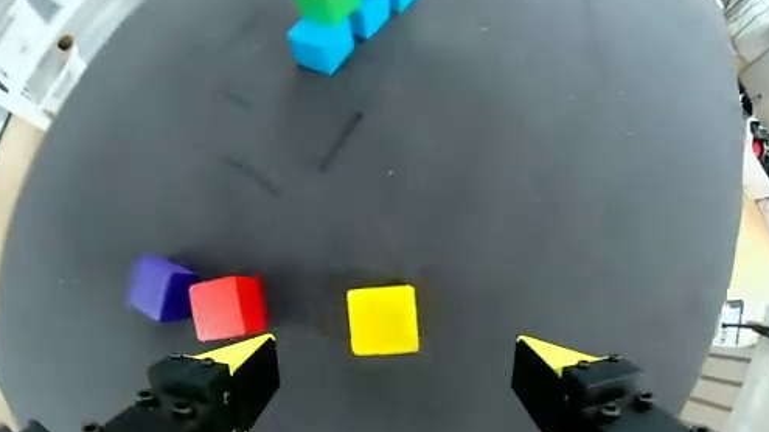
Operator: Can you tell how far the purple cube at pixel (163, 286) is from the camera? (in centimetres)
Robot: Depth: 14.3 cm.
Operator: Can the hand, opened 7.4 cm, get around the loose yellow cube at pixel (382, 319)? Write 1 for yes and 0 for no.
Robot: 1
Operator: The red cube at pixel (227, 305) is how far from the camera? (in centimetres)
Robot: I'd say 14.2 cm.
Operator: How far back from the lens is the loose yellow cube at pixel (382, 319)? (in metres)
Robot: 0.140 m from the camera.
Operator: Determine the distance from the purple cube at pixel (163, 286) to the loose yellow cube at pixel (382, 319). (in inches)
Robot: Estimated: 4.7 in.
